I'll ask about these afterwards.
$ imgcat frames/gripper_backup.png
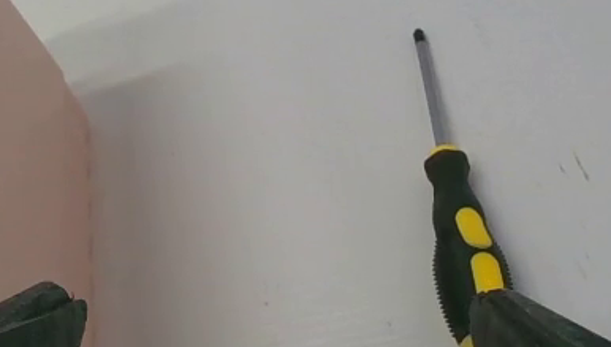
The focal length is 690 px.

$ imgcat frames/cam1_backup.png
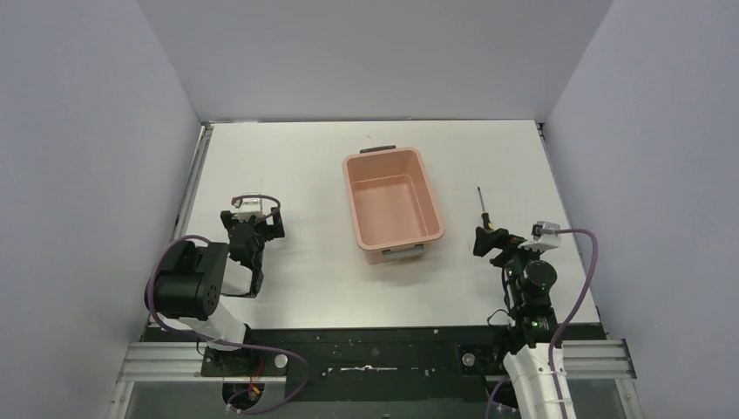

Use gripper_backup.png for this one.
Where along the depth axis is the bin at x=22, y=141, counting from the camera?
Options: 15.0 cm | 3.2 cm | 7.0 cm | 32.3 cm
32.3 cm
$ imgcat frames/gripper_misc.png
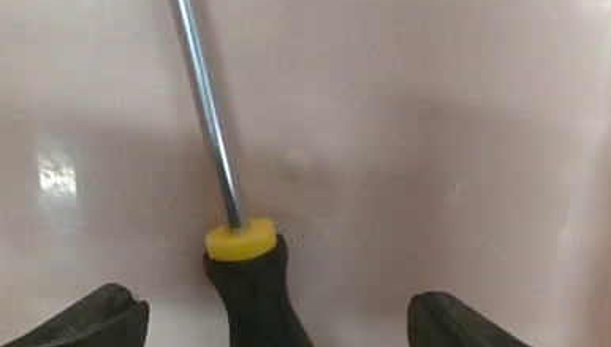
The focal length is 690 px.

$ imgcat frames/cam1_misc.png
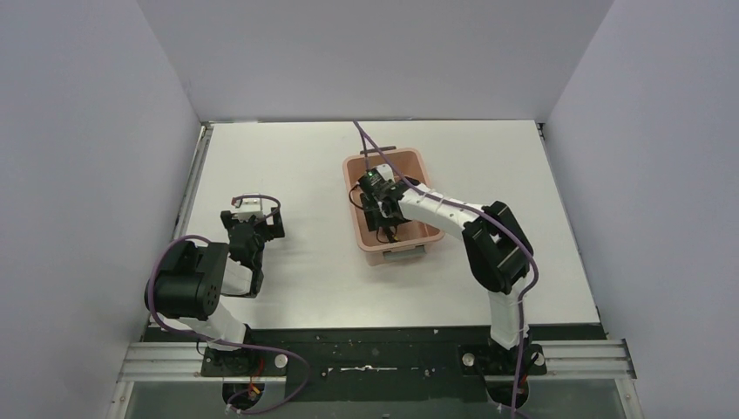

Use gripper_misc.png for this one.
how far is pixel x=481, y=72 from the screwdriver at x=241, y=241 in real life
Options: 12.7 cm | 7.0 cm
7.0 cm
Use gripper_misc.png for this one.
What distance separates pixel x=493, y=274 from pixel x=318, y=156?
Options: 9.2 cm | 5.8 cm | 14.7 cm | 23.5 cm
5.8 cm
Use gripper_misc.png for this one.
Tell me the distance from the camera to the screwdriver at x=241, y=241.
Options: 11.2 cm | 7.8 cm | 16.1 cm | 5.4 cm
16.1 cm
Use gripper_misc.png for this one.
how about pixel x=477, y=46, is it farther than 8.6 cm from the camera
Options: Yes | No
Yes
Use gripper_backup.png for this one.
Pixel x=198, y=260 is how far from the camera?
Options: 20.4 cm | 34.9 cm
34.9 cm
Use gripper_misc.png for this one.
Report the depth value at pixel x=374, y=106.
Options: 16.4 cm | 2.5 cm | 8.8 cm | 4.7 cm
16.4 cm
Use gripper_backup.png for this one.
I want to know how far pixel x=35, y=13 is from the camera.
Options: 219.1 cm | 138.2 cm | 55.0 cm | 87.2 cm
55.0 cm
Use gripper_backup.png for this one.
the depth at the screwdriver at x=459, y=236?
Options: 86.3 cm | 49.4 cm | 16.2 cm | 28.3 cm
28.3 cm
